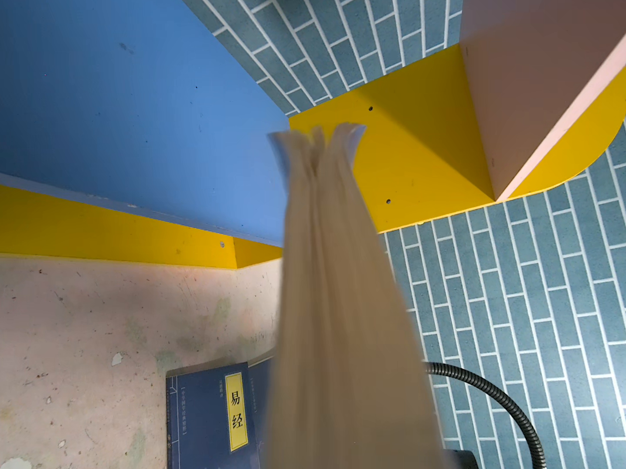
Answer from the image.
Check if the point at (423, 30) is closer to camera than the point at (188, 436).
Nope.
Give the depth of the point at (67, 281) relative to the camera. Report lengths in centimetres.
27.5 cm.
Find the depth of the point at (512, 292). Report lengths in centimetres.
65.7 cm.
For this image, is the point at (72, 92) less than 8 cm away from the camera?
Nope.
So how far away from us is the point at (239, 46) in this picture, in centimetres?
52.7 cm.
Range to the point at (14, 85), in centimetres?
15.2 cm.
